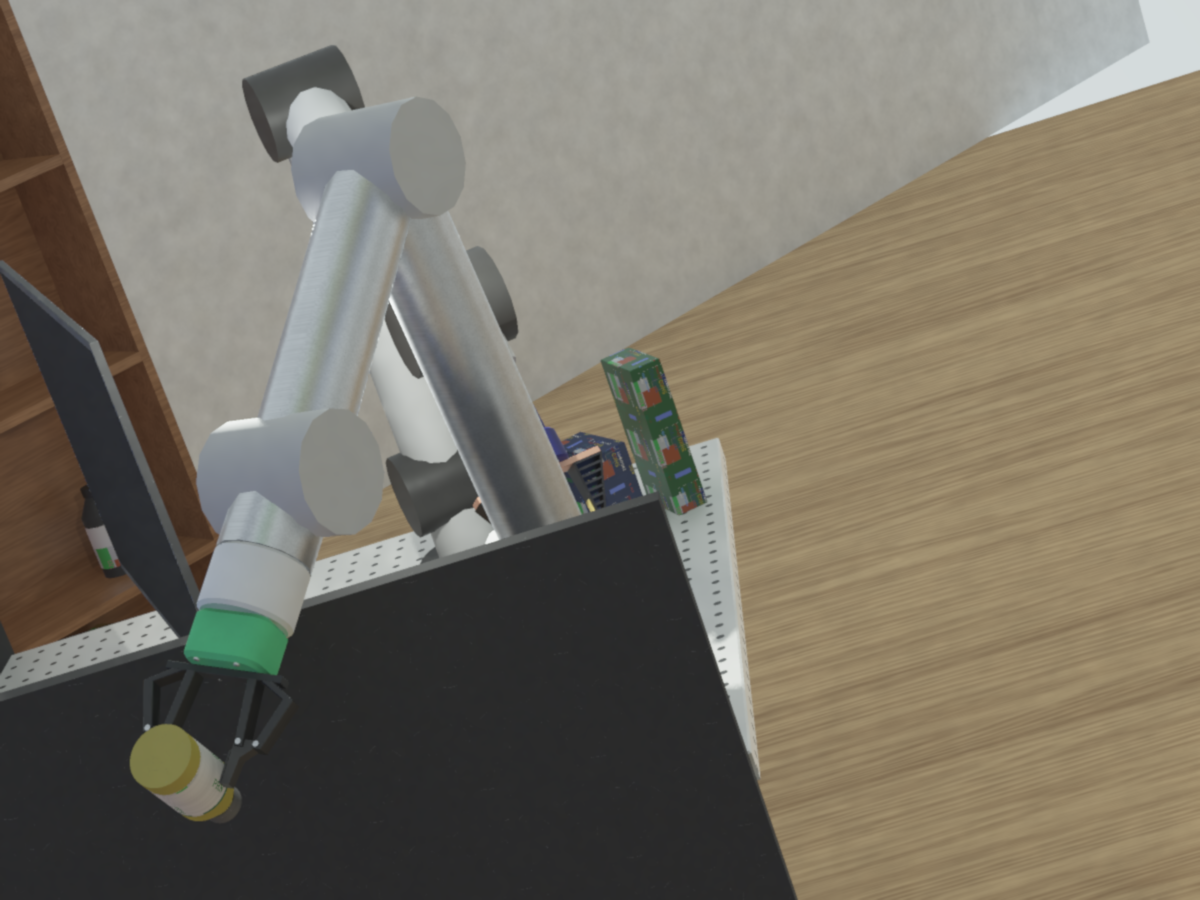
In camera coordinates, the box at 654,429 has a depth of 2.83 m.
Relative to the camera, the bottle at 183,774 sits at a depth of 1.86 m.
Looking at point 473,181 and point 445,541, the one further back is point 473,181.
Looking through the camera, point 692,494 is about 2.86 m away.
